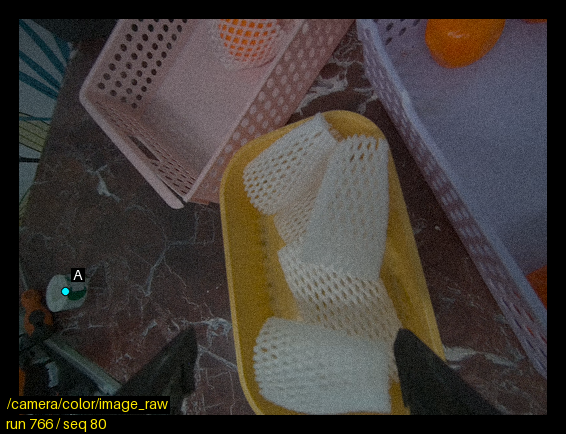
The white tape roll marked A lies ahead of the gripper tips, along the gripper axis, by 19.7 cm.
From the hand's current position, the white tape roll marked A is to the left.
